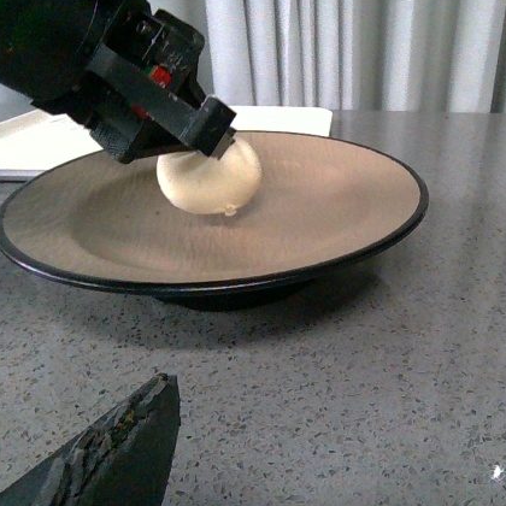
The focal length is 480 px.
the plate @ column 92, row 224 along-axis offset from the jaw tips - 6.7 in
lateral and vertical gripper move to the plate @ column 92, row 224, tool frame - left 5.4 in, down 1.4 in
